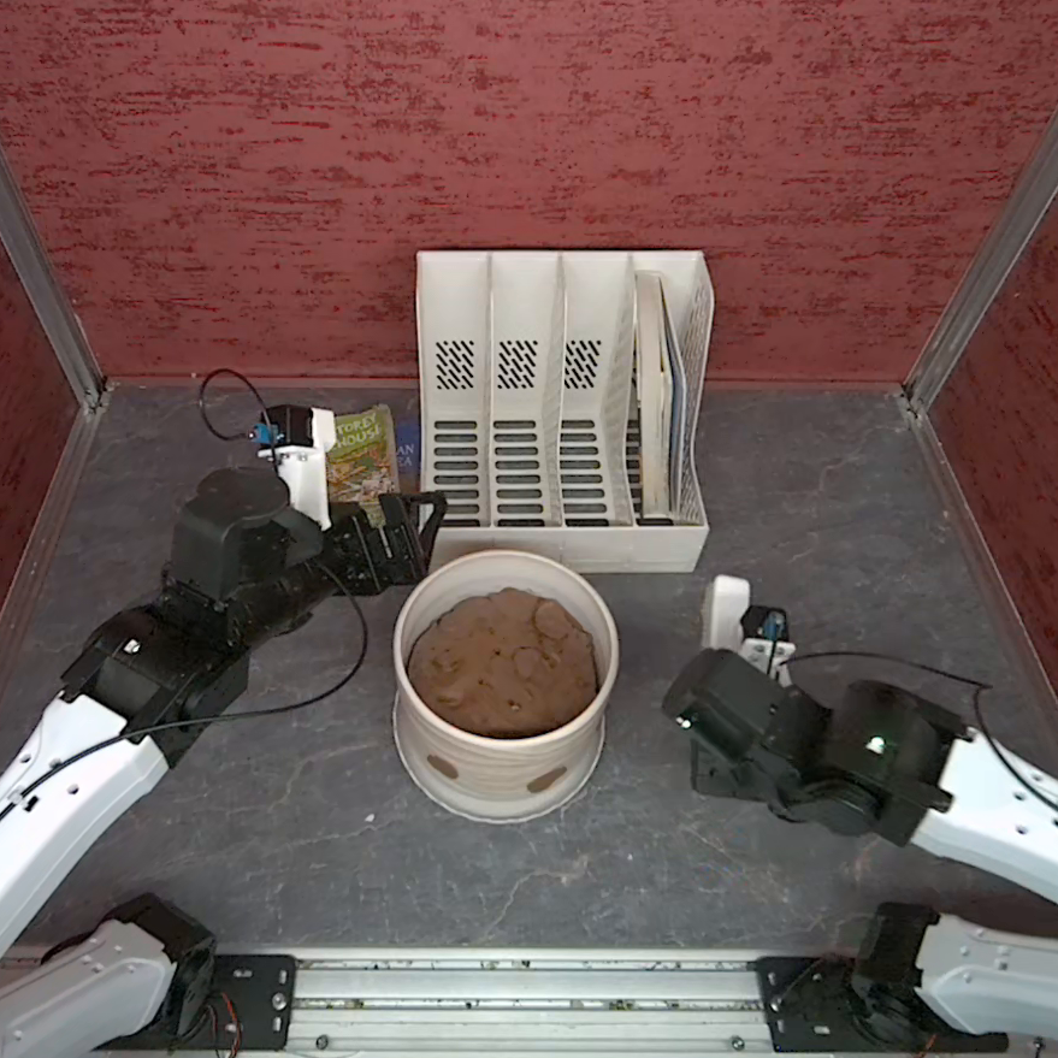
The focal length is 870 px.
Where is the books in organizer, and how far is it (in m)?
(661, 384), 0.918 m
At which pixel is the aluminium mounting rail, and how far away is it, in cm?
(376, 1014), 76.2 cm
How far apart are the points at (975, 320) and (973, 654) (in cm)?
44.8
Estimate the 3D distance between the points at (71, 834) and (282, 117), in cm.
76.5
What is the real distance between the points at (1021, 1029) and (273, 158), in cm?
102.6
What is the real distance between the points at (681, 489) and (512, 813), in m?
0.421
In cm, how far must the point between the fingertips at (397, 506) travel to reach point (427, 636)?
20.9
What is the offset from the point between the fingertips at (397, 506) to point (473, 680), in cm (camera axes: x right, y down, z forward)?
6.4, 17.1, 10.6
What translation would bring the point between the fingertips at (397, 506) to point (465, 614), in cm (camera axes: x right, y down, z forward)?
5.5, 11.9, 17.0
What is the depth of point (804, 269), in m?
1.119
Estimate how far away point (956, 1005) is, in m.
0.615
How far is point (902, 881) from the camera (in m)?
0.828
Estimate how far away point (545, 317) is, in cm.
104.9
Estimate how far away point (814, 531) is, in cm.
108.7
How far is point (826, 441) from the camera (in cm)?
118.5
